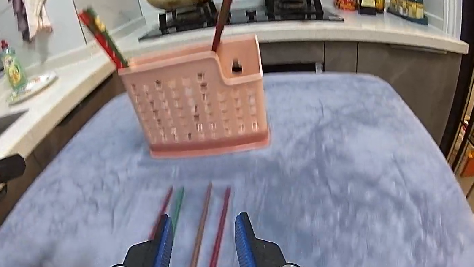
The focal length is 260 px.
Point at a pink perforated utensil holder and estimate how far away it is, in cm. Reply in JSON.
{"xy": [198, 102], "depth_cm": 33.1}
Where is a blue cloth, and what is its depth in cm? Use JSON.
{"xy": [353, 187], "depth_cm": 26.9}
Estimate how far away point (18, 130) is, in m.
0.468
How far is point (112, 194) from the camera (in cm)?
35.3
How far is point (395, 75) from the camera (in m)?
0.708
